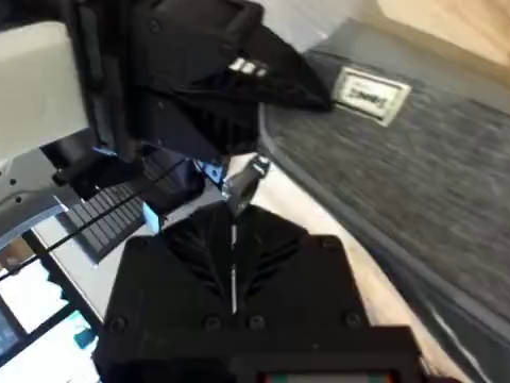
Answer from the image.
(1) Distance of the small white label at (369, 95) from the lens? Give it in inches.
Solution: About 7.4 inches.
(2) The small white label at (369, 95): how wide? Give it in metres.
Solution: Just about 0.019 metres.
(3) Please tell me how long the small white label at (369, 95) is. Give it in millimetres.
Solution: 33 millimetres end to end.
